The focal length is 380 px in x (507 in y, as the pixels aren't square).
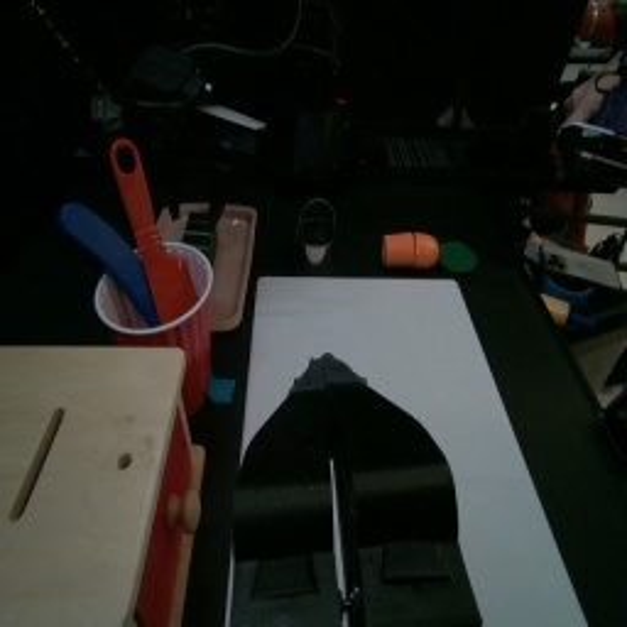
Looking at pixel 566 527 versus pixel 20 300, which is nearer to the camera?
pixel 566 527

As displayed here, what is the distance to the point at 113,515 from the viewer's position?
20.8 cm

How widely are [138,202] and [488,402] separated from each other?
0.370 m

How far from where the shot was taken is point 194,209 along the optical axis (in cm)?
61.5

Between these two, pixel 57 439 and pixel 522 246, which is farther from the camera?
pixel 522 246

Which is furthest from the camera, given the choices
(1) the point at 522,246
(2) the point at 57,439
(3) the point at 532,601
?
(1) the point at 522,246

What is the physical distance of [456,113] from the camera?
78.2 cm

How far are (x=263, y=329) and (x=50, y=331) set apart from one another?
259 millimetres

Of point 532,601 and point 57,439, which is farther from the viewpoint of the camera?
point 532,601

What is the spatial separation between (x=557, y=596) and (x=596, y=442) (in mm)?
139

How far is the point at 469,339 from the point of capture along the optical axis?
1.434ft

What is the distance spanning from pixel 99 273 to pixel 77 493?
1.201ft

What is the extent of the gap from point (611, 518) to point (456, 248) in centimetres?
29.6

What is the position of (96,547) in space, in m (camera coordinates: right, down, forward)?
(-0.115, 0.090, 0.198)

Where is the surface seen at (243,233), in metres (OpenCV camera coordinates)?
(-0.106, -0.098, 0.570)

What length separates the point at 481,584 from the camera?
0.282m

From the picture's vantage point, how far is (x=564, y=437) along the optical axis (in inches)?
14.28

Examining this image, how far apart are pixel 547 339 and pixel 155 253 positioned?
17.26 inches

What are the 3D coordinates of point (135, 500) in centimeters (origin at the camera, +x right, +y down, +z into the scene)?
(-10.2, 7.7, 21.4)

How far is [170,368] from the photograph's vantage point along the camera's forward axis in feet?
0.889

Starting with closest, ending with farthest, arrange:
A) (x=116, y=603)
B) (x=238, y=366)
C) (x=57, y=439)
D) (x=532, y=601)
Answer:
(x=116, y=603)
(x=57, y=439)
(x=532, y=601)
(x=238, y=366)

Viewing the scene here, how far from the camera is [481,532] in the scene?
1.003 ft

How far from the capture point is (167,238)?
569 mm
